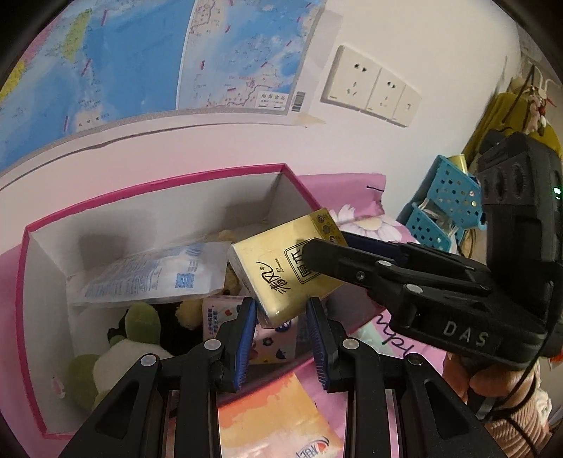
Please give distance of the pink box @ x=160, y=185 from the point at x=439, y=111. No need to be exact.

606 millimetres

Can you tell how far the pink box @ x=160, y=185 is from the camera? No need to be exact.

161 millimetres

Estimate how far from the lens the point at x=439, y=111 is. No need to be exact.

353 millimetres

farther from camera: the point at x=219, y=350 or the point at x=375, y=118?

The point at x=375, y=118

Tell me the distance from the viewpoint to the point at x=408, y=94. No need to be exact.

272 millimetres

